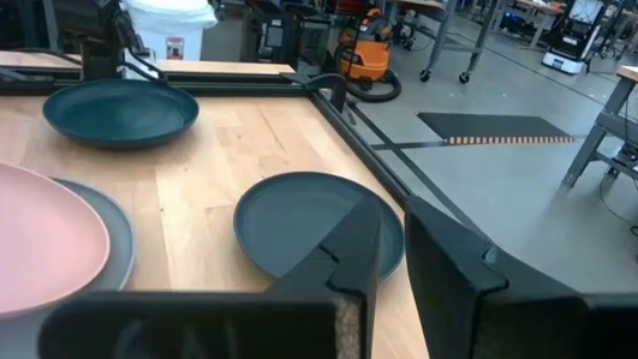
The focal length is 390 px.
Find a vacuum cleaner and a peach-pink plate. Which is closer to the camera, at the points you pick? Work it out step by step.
Vacuum cleaner: pixel (367, 33), depth ≈ 311.9 cm
Peach-pink plate: pixel (35, 231), depth ≈ 34.8 cm
Compare the depths: 34.8 < 311.9
Answer: peach-pink plate
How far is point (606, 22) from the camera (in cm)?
505.2
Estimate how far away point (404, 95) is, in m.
3.309
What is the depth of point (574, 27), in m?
5.024
